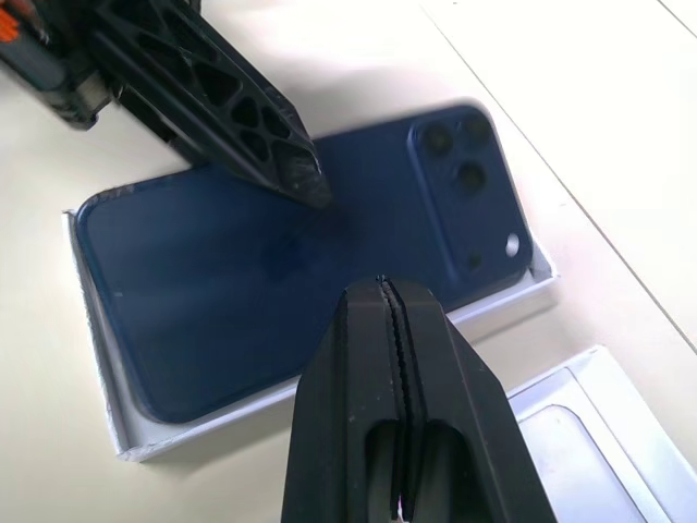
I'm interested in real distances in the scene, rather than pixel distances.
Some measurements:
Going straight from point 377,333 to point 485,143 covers 13.6cm.
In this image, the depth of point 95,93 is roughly 10.7cm.
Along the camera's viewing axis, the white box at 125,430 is 13.5cm out.
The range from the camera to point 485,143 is 17.8cm.
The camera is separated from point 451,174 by 16.8cm.
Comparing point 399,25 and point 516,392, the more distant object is point 399,25.
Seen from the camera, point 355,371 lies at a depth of 6.2cm.
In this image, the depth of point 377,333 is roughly 6.9cm.
